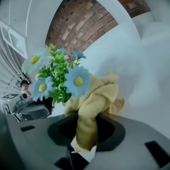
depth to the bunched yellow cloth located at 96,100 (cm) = 9.8
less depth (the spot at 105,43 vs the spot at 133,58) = spot at 133,58
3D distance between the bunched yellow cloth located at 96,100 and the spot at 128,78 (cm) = 11.0
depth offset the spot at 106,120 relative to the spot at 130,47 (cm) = -9.0
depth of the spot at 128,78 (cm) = 12.1
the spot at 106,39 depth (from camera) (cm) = 31.8
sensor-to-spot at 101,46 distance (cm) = 36.4
